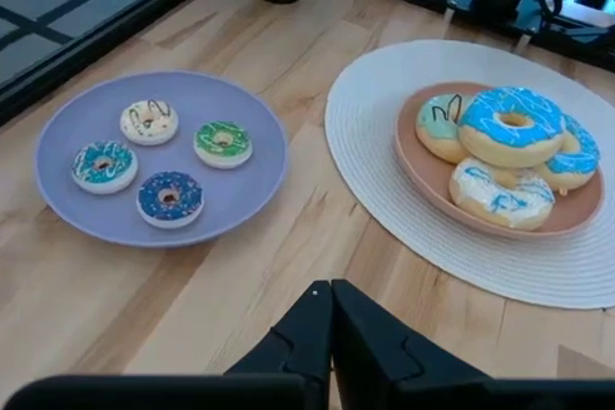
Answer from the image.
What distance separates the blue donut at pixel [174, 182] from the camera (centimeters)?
30.2 centimeters, roughly.
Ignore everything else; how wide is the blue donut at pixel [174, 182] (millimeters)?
Roughly 46 millimeters.
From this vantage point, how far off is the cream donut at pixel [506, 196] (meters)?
Approximately 0.308 meters.
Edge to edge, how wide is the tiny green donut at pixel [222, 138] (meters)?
0.043 meters, roughly.
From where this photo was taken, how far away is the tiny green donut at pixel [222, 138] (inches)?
Its depth is about 13.2 inches.
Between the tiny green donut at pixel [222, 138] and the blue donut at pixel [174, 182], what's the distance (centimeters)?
They're about 6.0 centimeters apart.
